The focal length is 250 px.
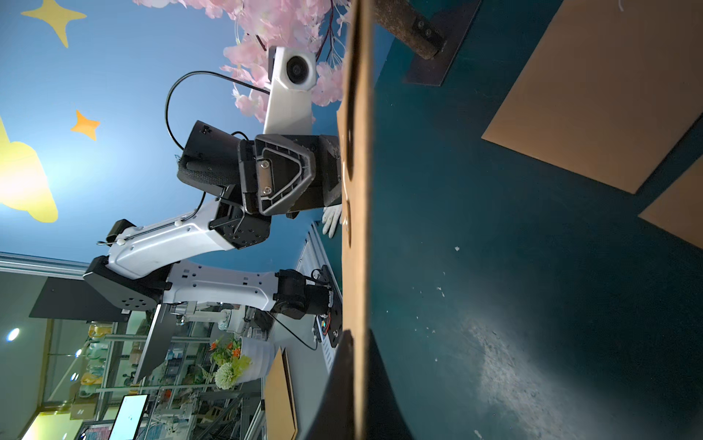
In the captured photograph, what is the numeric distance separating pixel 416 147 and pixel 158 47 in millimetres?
636

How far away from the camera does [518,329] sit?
0.26m

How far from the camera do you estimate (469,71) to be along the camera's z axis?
0.41 metres

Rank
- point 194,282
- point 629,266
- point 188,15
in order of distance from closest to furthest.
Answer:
point 629,266 < point 194,282 < point 188,15

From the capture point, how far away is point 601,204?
0.23 meters

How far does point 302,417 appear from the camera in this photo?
602mm

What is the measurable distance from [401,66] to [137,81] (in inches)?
25.27

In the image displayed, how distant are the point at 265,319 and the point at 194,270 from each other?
24.80 inches

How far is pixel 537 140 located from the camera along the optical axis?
0.29m

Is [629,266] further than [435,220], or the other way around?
[435,220]

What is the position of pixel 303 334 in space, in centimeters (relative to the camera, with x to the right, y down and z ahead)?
(-14.1, 34.8, 71.6)

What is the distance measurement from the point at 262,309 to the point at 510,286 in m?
0.47

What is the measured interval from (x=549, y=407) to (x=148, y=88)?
891 mm

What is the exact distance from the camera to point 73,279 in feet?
2.43

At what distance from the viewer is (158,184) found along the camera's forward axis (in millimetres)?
691

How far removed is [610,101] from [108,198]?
3.303 ft

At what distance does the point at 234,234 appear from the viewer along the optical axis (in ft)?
1.15

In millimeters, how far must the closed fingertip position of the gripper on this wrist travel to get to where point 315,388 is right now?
611

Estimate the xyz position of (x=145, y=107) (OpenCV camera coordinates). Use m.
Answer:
(-0.518, -0.226, 0.615)

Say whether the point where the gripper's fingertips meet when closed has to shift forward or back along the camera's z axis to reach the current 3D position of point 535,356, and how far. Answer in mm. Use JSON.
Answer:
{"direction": "forward", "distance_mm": 146}

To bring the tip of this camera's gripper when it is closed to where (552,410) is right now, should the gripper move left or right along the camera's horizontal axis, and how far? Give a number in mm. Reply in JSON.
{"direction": "right", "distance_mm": 178}

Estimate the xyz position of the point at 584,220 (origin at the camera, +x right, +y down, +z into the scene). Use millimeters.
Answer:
(221, 14, 235)

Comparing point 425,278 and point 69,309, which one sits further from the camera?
point 69,309

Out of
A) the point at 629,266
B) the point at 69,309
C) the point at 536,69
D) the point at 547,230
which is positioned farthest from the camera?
the point at 69,309

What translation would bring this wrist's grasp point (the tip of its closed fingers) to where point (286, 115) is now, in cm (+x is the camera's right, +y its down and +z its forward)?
(-6.5, -13.2, 14.5)

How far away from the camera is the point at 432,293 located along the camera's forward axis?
36.4 cm

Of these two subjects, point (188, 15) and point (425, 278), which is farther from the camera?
point (188, 15)
